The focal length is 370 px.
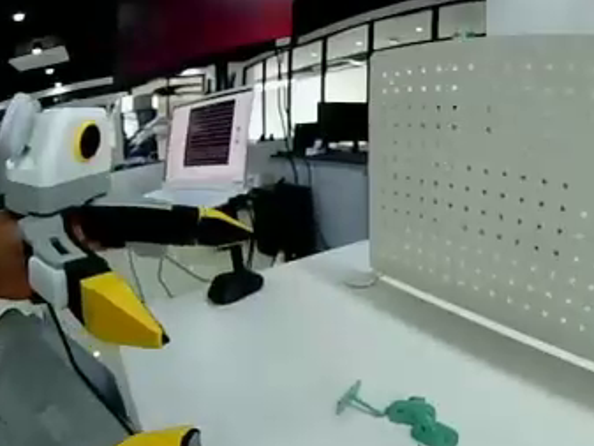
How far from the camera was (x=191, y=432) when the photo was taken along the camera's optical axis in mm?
103

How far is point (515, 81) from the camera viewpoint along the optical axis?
13.45 inches

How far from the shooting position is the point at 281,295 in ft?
1.953

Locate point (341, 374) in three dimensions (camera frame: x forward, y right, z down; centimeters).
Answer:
(38.6, 4.3, 16.6)

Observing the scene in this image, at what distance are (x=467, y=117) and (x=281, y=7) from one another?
450 millimetres

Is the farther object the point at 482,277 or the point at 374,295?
the point at 374,295

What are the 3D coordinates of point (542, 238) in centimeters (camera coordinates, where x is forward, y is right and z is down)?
(34.8, 26.8, 1.4)

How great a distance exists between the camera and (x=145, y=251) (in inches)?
11.01

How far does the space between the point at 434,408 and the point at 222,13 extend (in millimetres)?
814

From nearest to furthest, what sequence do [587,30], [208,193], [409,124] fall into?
[409,124] → [208,193] → [587,30]

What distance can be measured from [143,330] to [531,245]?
1.295 ft

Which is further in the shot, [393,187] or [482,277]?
[393,187]

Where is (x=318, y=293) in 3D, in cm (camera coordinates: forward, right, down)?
(59.0, 3.2, 11.2)

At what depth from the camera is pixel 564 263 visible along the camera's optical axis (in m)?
0.325

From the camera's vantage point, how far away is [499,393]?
0.309 m

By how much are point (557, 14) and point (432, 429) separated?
288.3 cm

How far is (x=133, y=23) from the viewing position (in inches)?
34.20

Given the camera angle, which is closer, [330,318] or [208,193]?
[330,318]

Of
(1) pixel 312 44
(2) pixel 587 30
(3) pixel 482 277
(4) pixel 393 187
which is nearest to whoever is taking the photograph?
(3) pixel 482 277

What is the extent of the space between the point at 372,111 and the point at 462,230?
0.780ft

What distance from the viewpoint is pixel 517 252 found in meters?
0.379

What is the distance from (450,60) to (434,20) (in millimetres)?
3976

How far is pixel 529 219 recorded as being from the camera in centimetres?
35.9
